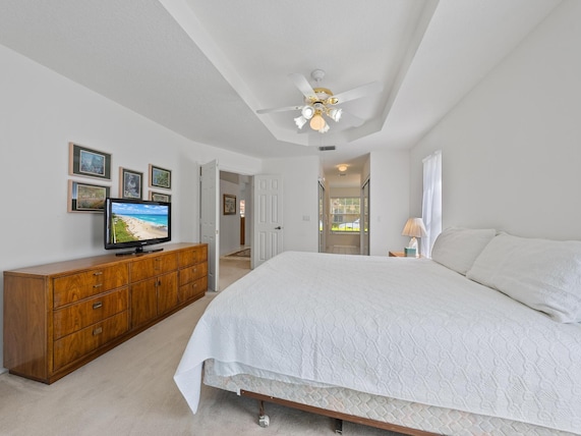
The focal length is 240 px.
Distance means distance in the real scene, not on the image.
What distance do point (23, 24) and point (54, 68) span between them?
0.56 m

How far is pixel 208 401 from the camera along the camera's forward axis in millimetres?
1552

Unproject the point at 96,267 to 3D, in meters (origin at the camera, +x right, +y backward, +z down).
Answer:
(-1.63, -1.98, 0.41)

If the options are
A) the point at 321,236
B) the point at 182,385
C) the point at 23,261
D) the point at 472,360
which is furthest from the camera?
the point at 321,236

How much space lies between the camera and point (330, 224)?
8.77 metres

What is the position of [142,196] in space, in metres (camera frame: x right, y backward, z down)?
(-1.93, -3.11, -0.28)

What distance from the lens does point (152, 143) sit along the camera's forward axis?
3.27 meters

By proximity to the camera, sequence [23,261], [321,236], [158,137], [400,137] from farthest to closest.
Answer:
[321,236] > [400,137] > [158,137] > [23,261]

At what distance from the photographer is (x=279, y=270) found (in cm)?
214

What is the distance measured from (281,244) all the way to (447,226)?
318cm

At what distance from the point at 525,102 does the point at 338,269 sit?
189 centimetres

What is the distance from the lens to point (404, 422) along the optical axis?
1.17m

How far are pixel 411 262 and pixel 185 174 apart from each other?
3.50m

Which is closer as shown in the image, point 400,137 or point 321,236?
point 400,137

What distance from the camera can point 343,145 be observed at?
4483mm

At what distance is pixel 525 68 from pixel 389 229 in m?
3.29

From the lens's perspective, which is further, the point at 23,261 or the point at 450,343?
the point at 23,261

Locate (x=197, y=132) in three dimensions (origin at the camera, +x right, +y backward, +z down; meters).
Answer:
(-1.45, -3.74, -1.33)

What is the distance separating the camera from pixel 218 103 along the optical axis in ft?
9.04

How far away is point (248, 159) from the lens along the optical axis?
5265 mm

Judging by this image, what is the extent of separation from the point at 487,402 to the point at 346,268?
1.34 meters

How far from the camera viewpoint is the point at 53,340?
5.52 feet

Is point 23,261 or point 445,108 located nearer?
point 23,261
